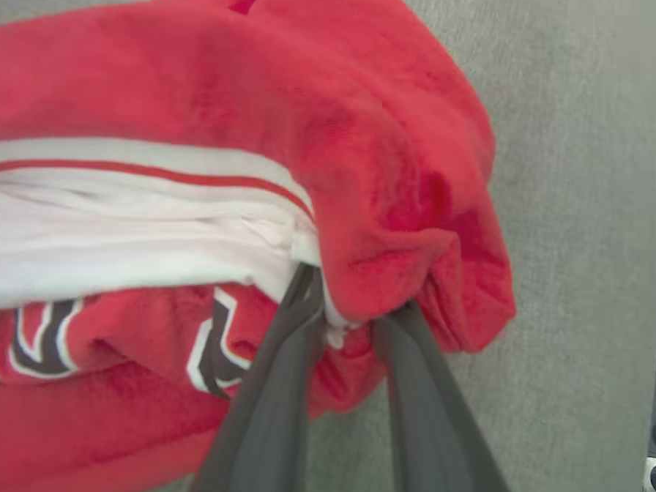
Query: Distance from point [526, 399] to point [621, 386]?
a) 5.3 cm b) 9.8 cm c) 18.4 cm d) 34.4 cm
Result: a
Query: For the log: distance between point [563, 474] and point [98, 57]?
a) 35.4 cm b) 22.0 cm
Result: b
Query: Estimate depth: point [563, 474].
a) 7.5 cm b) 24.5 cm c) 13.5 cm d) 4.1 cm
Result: c
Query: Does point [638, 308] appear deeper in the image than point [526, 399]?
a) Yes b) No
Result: a
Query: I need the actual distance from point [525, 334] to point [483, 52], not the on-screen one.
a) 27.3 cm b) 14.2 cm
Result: b
